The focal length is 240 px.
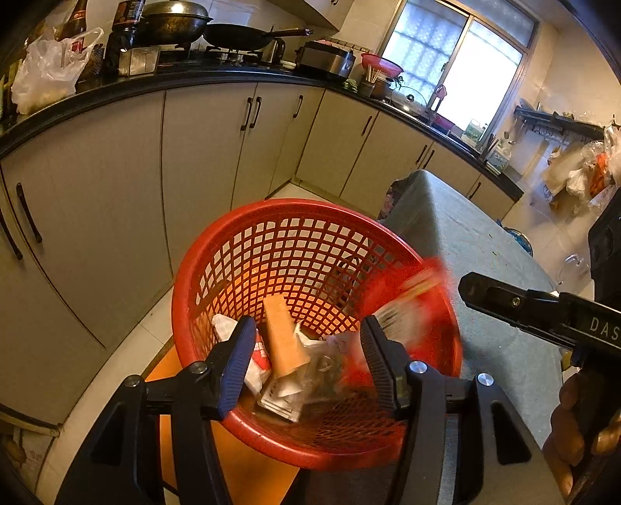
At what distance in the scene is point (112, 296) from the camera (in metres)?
0.503

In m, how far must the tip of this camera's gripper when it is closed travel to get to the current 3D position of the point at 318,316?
0.149

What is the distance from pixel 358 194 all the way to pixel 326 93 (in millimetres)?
709

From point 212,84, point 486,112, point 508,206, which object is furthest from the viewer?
point 486,112

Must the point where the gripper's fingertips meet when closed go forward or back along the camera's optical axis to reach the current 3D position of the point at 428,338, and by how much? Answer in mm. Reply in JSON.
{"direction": "forward", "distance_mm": 35}

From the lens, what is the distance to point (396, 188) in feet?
2.014

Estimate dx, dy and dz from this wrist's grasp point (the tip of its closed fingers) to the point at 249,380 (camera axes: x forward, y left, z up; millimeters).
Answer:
(42, 48, -65)

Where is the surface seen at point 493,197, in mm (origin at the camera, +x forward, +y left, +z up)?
(1163, -1196, 388)

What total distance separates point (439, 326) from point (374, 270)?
0.285 ft

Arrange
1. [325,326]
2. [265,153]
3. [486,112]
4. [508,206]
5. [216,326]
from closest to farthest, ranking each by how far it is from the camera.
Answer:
[216,326], [325,326], [265,153], [508,206], [486,112]

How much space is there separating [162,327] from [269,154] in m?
0.908

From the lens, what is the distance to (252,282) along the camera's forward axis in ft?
0.736

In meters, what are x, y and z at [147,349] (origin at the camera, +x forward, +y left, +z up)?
(0.644, 0.560, -0.319)

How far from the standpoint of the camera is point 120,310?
55.7 centimetres

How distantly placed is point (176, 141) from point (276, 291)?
515mm

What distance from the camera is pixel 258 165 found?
3.428 feet

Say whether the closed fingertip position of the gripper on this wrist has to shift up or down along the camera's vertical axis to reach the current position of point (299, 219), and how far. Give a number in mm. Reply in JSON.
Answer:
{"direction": "up", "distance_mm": 70}

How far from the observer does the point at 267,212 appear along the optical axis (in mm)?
191

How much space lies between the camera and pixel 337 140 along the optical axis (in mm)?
1375

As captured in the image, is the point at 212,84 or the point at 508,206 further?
the point at 508,206

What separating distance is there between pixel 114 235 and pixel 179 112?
342 mm

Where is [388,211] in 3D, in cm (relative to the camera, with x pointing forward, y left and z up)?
(64.8, -22.9, 13.2)

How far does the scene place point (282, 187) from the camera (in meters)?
1.595

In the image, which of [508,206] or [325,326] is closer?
[325,326]

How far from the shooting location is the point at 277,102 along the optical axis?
83.7cm

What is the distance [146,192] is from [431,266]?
24.52 inches

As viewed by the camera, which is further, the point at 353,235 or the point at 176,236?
the point at 176,236
